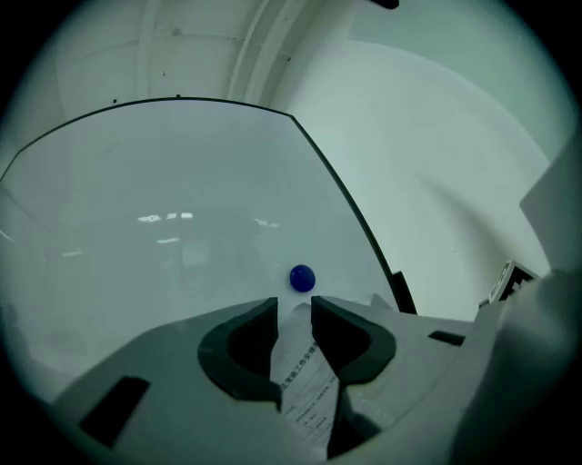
Which of pixel (364, 184) and pixel (296, 209) is the camera farther from? -> Pixel (364, 184)
please estimate depth for pixel (277, 135)
Round it. Spell it out. -> Twenty-nine centimetres
distance from camera to the round blue magnet at (302, 279)? Round it. Spell it out. -> Fourteen centimetres
Give me the range from the camera to pixel (272, 247). Round it. Spell it out. -> Fifteen centimetres
What's the length of the vector from the round blue magnet at (302, 279) to pixel (386, 252)? Round it. Spell it out. -> Sixty-four centimetres
How far does pixel (209, 201) lie from the point of view of this shot? Round it. Spell it out. -> Fourteen centimetres
From the viewpoint of this shot, is pixel (386, 252) under 81 centimetres away? -> Yes
